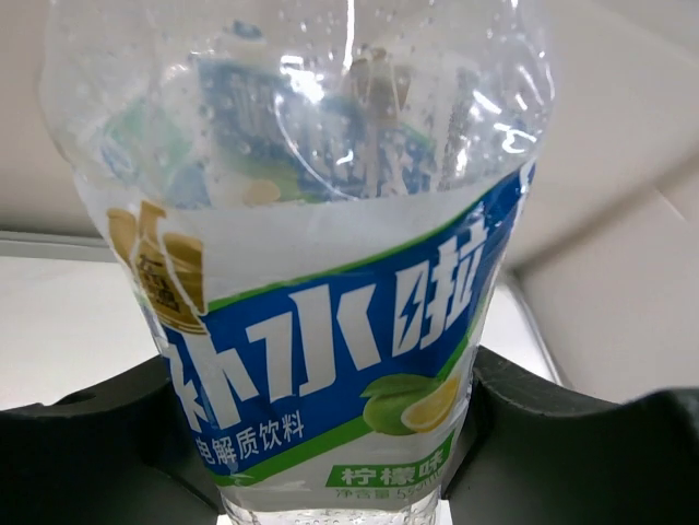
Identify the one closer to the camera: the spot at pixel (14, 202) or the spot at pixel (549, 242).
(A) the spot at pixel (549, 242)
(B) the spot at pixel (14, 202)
B
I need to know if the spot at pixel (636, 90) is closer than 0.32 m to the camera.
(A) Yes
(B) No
B
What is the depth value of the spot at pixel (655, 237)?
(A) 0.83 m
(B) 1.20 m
A
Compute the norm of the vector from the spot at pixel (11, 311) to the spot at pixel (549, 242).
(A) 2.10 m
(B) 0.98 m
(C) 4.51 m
B
